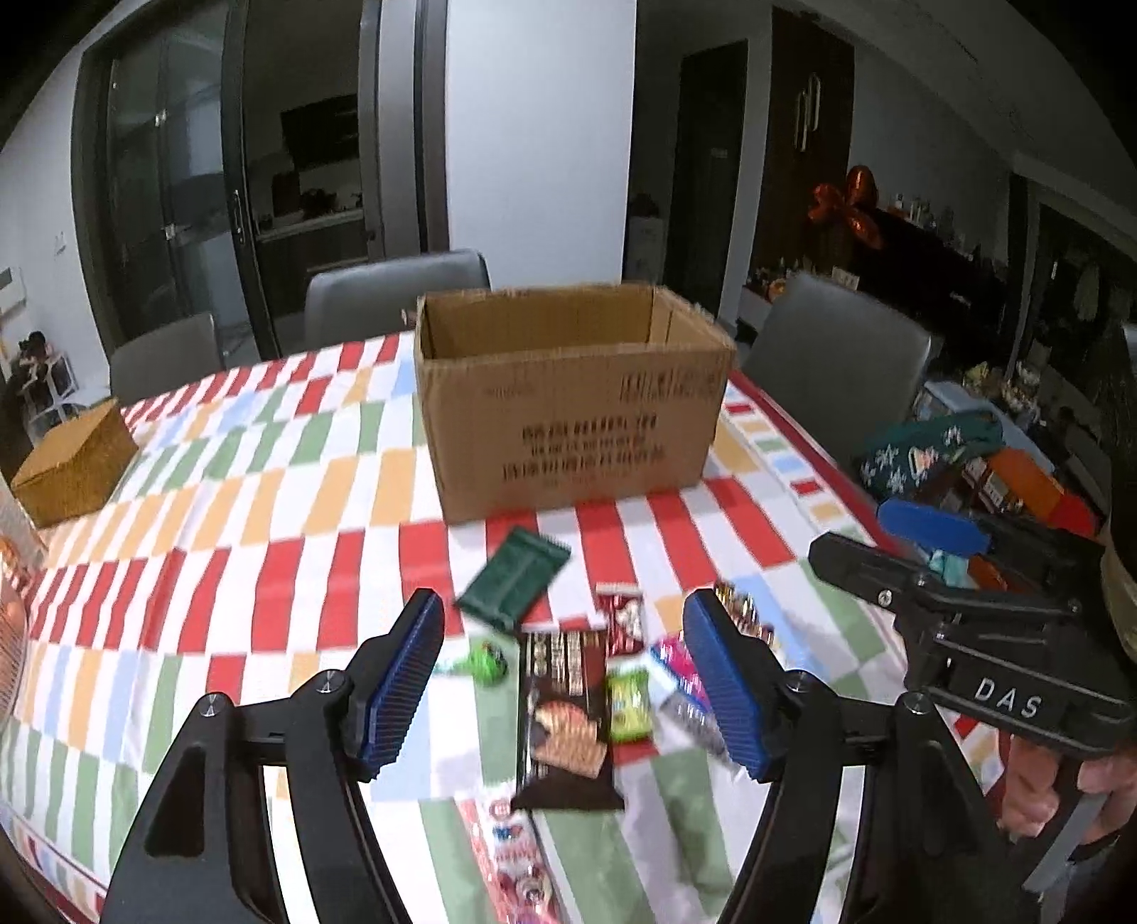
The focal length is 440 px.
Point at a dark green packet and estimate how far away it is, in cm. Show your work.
Pixel: (514, 578)
Edges: (487, 559), (541, 598)
Size in the image = √((541 − 487)² + (598 − 559)²) = 67 px
Real size ≈ 4.9 cm
Depth = focal length × real size ÷ size in the image = 440 × 4.9 ÷ 67 = 32.2 cm
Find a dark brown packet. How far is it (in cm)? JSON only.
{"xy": [564, 712], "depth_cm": 22.8}
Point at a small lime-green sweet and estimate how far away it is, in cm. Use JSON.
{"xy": [629, 705], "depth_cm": 23.3}
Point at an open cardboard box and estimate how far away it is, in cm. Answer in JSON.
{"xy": [575, 405], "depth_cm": 29.7}
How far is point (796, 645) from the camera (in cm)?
27.3
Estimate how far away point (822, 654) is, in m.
0.26
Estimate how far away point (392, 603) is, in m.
0.29
